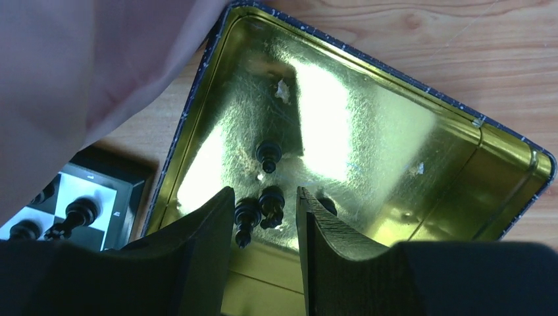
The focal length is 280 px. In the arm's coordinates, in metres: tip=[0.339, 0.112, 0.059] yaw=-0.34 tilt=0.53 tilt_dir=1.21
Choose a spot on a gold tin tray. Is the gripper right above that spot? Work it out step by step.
Gold tin tray: at (429, 174)
Going straight down, the gripper lands at: (266, 168)
Error right in the image ≈ 0.107 m
Error up in the image ≈ -0.005 m
Image right, in the arm's axes = (cos(yaw), sin(yaw)) = (cos(-0.34), sin(-0.34)) = (0.943, -0.333)
Image up, in the arm's axes = (-sin(yaw), cos(yaw)) = (0.333, 0.943)
Move = error right · image right + error up · image up = 0.107 · (0.943, -0.333) + (-0.005) · (0.333, 0.943) = (0.099, -0.040) m
New position = tip + move = (0.339, 0.112) + (0.099, -0.040) = (0.438, 0.072) m
Length of the move = √(0.099² + (-0.040)²) = 0.107 m
Lined up (within 0.02 m)? 0.107 ≥ 0.02, so no
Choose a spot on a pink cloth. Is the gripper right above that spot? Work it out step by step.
Pink cloth: at (82, 66)
Going straight down, the gripper lands at: (266, 168)
Error right in the image ≈ -0.045 m
Error up in the image ≈ 0.066 m
Image right, in the arm's axes = (cos(yaw), sin(yaw)) = (cos(-0.34), sin(-0.34)) = (0.943, -0.333)
Image up, in the arm's axes = (-sin(yaw), cos(yaw)) = (0.333, 0.943)
Move = error right · image right + error up · image up = -0.045 · (0.943, -0.333) + 0.066 · (0.333, 0.943) = (-0.020, 0.077) m
New position = tip + move = (0.339, 0.112) + (-0.020, 0.077) = (0.319, 0.189) m
Length of the move = √((-0.020)² + 0.077²) = 0.080 m
Lined up (within 0.02 m)? 0.080 ≥ 0.02, so no
